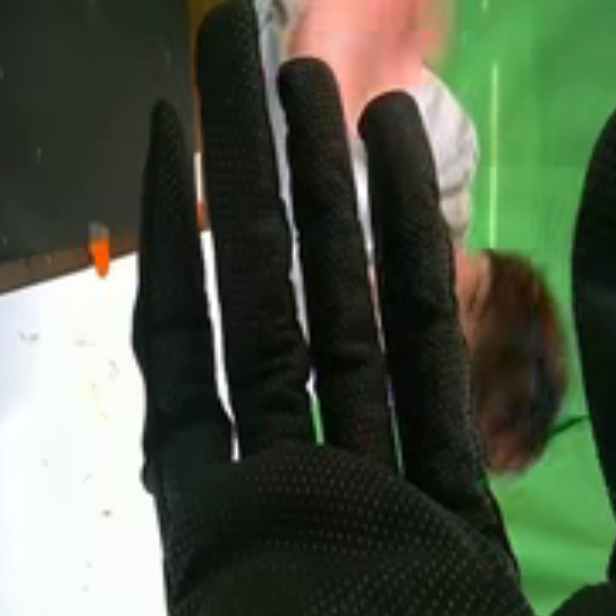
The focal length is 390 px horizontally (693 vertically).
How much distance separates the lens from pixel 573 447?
4.538 ft

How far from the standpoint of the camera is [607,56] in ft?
3.414

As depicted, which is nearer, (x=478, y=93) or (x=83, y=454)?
(x=83, y=454)

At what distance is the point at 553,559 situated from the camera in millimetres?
1461

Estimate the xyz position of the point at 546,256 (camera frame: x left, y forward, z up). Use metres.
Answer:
(-0.716, 1.131, 0.087)

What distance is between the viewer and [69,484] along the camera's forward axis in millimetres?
209

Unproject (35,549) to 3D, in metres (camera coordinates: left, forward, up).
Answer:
(0.131, 0.188, -0.066)

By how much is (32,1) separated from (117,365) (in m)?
0.121

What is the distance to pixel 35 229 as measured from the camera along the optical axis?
0.619 feet

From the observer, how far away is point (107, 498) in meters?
0.236

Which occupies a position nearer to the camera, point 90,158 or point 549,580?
point 90,158

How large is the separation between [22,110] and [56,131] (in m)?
0.019

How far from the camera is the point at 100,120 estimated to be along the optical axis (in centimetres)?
23.2

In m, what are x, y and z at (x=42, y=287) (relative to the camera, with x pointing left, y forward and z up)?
(0.131, 0.192, 0.006)

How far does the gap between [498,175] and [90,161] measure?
47.01 inches

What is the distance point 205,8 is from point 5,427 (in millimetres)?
284

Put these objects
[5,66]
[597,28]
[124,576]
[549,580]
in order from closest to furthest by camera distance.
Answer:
[5,66] → [124,576] → [597,28] → [549,580]

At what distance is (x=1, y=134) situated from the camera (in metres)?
0.172

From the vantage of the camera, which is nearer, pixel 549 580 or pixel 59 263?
pixel 59 263

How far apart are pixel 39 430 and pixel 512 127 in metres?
1.257

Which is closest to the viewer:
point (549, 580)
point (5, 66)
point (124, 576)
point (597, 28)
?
point (5, 66)

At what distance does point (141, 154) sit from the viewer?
0.273 meters

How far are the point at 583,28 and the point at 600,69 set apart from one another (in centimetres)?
8.1
